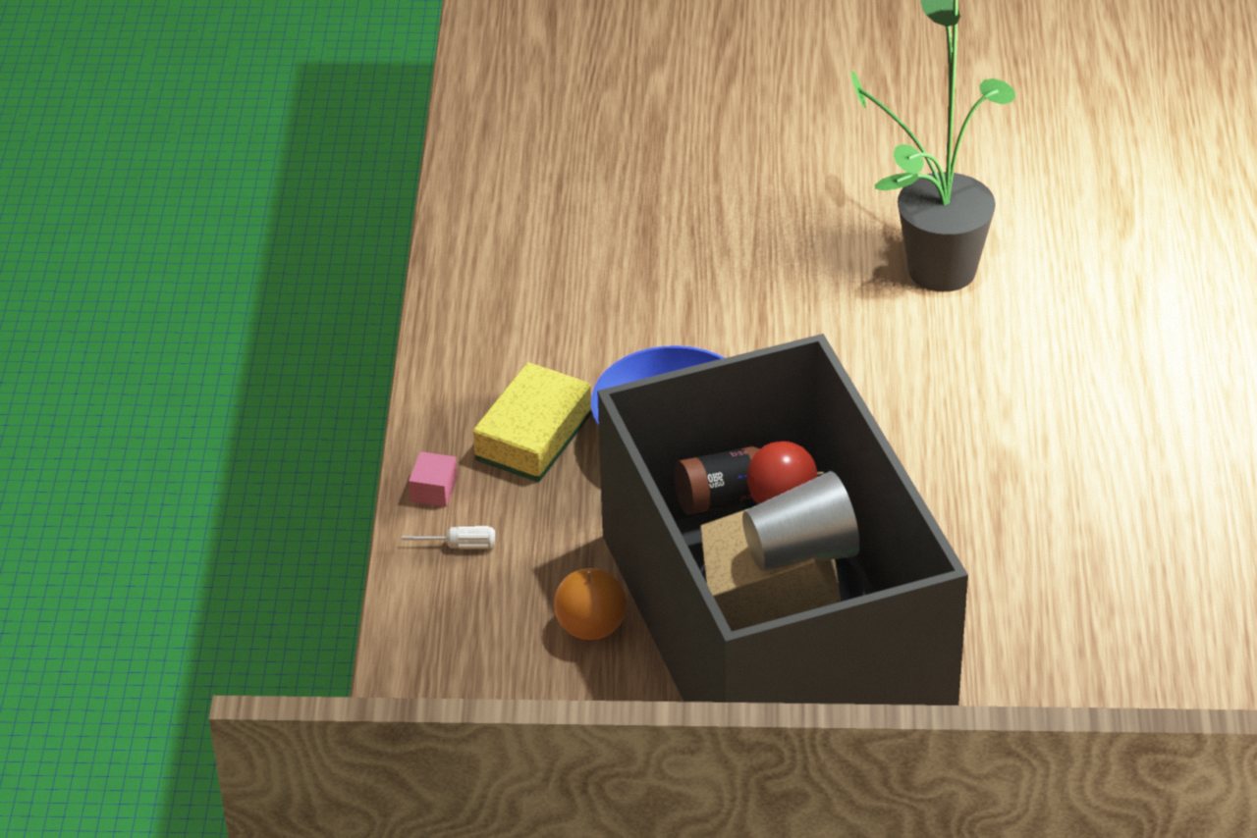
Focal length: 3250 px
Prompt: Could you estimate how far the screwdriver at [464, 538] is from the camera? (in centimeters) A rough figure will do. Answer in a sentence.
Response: The screwdriver at [464, 538] lies at roughly 277 centimeters from the camera.

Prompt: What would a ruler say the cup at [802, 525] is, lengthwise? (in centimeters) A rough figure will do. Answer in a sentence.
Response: The longest measurement of the cup at [802, 525] is around 9 centimeters.

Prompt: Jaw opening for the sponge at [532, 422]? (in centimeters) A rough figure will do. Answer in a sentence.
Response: The true width of the sponge at [532, 422] is 7 centimeters.

